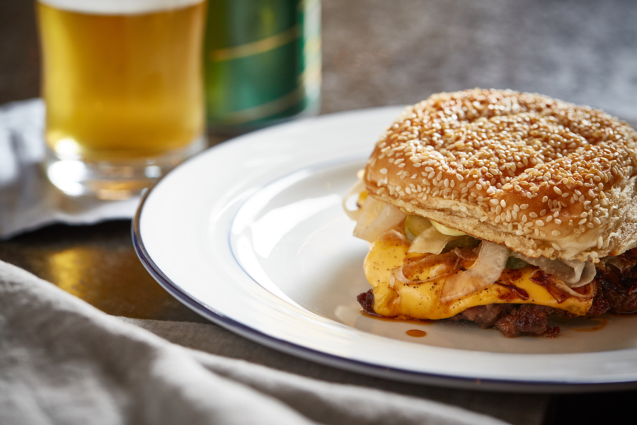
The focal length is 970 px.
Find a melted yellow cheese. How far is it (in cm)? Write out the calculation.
Location: (432, 291)
Opposite edges: (368, 280), (591, 304)
Size in the image = sqrt((591 - 368)^2 + (304 - 280)^2) = 224 px
Real size: about 8.4 cm
Distance = focal length * real size / size in the image = 970 * 8.4 / 224 = 36.4 cm
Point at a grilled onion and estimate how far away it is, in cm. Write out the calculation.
Location: (477, 273)
Opposite edges: (442, 302), (507, 248)
Size in the image = sqrt((507 - 442)^2 + (302 - 248)^2) = 85 px
Real size: about 3.1 cm
Distance = focal length * real size / size in the image = 970 * 3.1 / 85 = 35.4 cm
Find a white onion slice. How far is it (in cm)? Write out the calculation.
Location: (563, 269)
Opposite edges: (511, 256), (594, 277)
Size in the image = sqrt((594 - 511)^2 + (277 - 256)^2) = 86 px
Real size: about 3.1 cm
Distance = focal length * real size / size in the image = 970 * 3.1 / 86 = 35.0 cm
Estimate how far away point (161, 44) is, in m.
0.441
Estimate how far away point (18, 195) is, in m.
0.443
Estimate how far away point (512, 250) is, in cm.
35.6
